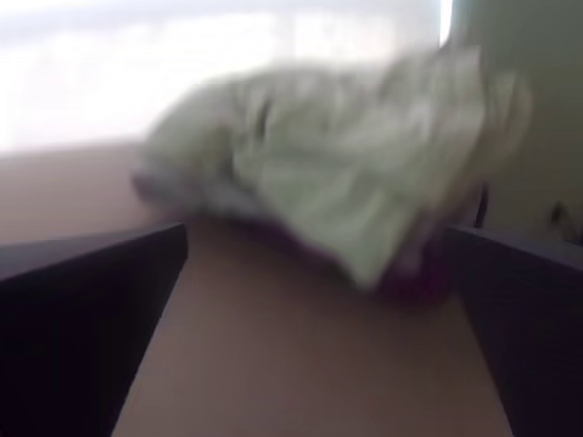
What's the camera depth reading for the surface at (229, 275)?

around 41.6cm

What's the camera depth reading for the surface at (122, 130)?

around 71.7cm

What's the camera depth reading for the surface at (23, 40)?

around 59.0cm

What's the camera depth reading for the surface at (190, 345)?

around 33.1cm

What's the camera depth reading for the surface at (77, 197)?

around 49.6cm

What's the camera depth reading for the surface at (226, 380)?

around 30.3cm

